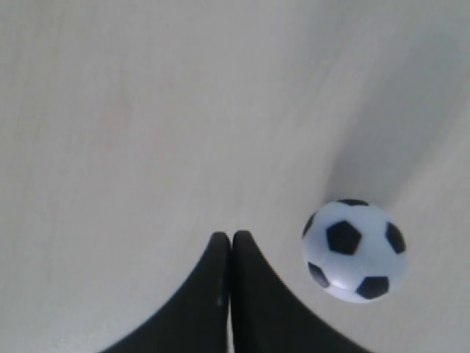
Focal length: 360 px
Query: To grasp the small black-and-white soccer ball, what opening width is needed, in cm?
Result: roughly 3.2 centimeters
